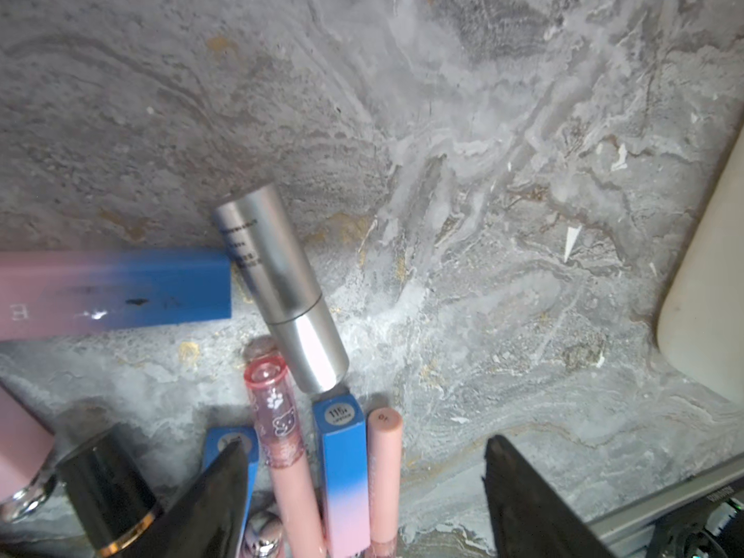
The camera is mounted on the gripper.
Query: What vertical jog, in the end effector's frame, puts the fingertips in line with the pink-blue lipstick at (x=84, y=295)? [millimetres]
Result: The gripper's vertical error to the pink-blue lipstick at (x=84, y=295), expressed in its own frame, is 33 millimetres up.
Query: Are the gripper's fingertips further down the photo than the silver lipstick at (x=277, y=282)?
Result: Yes.
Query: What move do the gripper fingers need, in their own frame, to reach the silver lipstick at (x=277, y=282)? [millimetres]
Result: 30 millimetres left, 28 millimetres up and 38 millimetres forward, gripper frame.
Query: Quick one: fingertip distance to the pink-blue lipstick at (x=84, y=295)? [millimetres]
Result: Distance is 92 millimetres.
